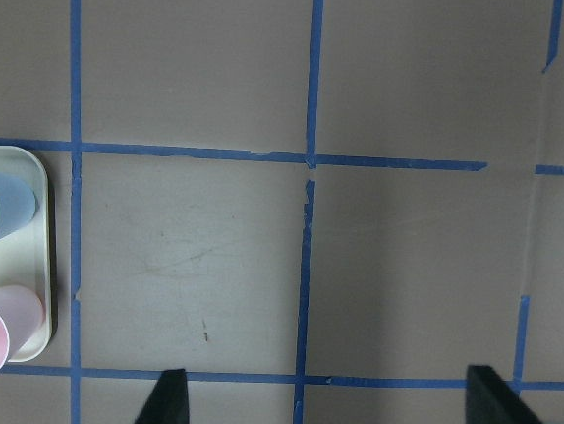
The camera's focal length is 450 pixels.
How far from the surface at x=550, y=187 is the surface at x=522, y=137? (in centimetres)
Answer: About 6.2 cm
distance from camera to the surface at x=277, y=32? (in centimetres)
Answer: About 45.6 cm
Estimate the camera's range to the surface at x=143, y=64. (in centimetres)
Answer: About 45.8 cm
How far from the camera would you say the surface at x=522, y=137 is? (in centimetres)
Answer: About 47.0 cm
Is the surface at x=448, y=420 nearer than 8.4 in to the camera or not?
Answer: Nope
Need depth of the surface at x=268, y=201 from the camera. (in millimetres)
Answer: About 474 mm
